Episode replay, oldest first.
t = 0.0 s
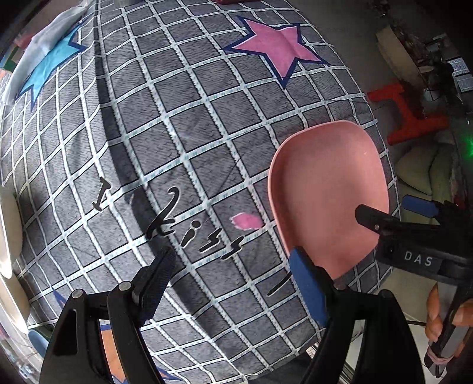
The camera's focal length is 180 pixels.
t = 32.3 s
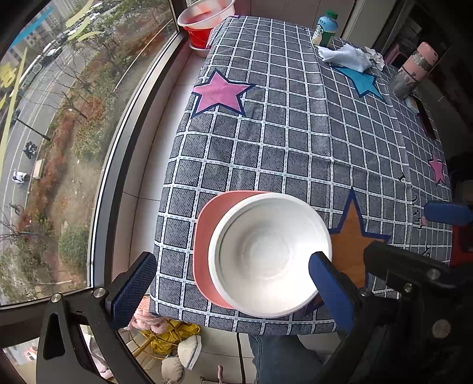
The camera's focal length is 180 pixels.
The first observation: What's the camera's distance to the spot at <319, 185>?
0.194 metres
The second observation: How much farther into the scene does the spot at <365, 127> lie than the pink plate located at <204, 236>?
0.060 metres
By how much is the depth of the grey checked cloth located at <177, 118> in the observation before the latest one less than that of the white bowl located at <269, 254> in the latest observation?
0.031 metres
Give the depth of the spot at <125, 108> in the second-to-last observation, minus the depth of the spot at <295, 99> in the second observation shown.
-0.111 metres
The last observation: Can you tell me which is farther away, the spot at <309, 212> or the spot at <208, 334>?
the spot at <208, 334>
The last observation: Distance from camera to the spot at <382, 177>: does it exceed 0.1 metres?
yes
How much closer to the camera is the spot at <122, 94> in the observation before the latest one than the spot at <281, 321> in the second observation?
0.047 metres
